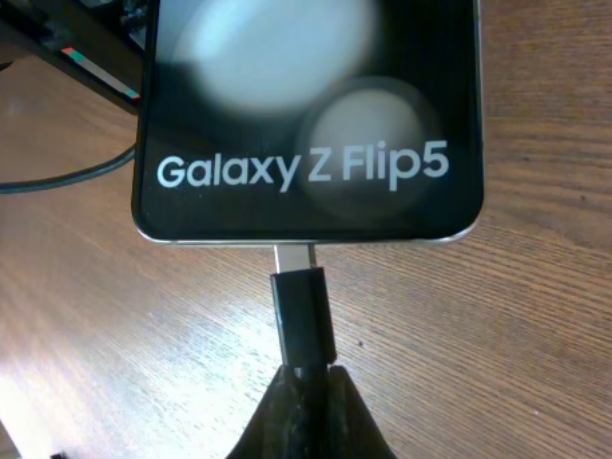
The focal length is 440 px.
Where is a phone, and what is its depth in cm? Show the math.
Position in the image: (312, 119)
Opposite edges: (140, 115), (481, 115)
Apparent size = 481 − 140 = 341 px
Actual size ≈ 7.0 cm
Distance from the camera = focal length × actual size / apparent size = 440 × 7.0 / 341 = 9.0 cm
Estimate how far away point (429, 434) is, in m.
0.184
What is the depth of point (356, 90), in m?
0.084
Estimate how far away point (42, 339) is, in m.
0.455
